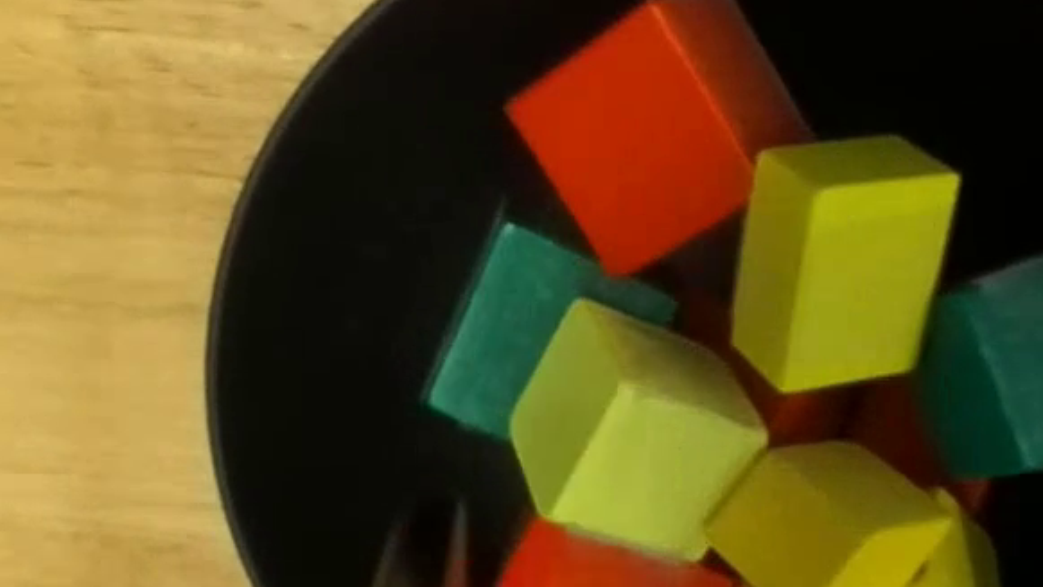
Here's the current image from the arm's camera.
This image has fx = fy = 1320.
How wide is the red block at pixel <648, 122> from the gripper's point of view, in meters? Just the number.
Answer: 0.04
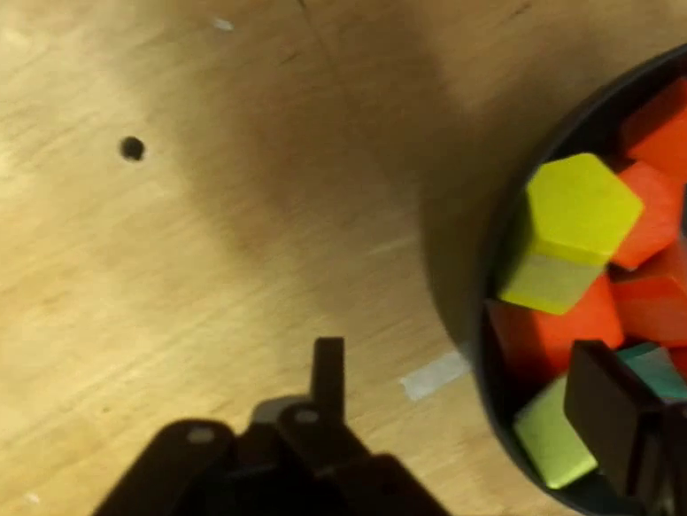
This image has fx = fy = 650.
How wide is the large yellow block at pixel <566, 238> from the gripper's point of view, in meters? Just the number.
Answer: 0.03
